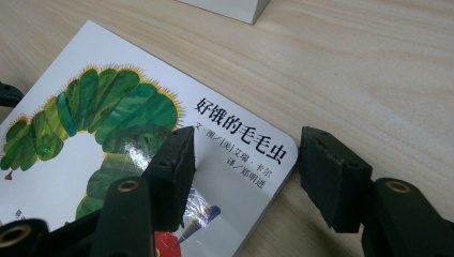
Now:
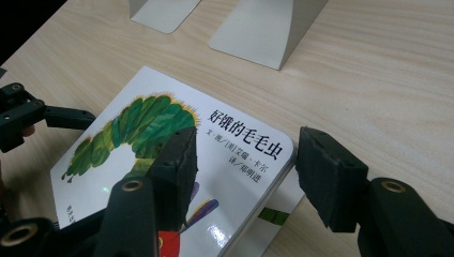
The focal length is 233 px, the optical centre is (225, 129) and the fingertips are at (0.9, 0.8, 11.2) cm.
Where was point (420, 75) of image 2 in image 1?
[436, 27]
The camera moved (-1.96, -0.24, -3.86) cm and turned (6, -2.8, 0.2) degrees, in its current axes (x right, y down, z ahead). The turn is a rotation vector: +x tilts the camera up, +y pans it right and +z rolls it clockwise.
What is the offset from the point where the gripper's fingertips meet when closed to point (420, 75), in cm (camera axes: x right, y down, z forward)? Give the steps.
In image 1: (436, 27)
Lens distortion: small
Corrected for the turn = (436, 27) rotated by (-6, 2.8, -0.2) degrees = (448, 50)
Parallax in x = 448 − 420 = 28 px
Pixels from centre = 448 − 225 = 223 px
Depth = (focal length × move right − pixels from centre × move ahead) ÷ parallax = (233 × (-1.96) − 223 × (-3.86)) ÷ 28 = (-456.68 − (-860.78)) ÷ 28 = 404.1 ÷ 28 = 14.4 cm
Right of the camera = (x − centre x) × depth ÷ focal length = (420 − 225) × 14.4 ÷ 233 = 12.1 cm
Down from the camera = (y − centre y) × depth ÷ focal length = (75 − 129) × 14.4 ÷ 233 = -3.3 cm
From the fingertips = (right, down, depth) − fingertips = (12.1, -3.3, 14.4) − (0.9, 0.8, 11.2) = (11.2, -4.1, 3.2) cm
Would the fingertips close on that exact spot? no
